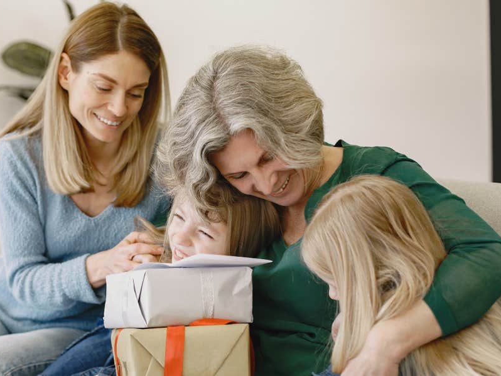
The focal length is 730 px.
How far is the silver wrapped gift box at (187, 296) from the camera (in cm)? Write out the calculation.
Edge pixels: (105, 295), (252, 287)
True span ≈ 30.7 cm
Span in pixels = √((252 − 105)² + (295 − 287)²) = 147 px
Depth = focal length × true span ÷ span in pixels = 730 × 30.7 ÷ 147 = 152.5 cm
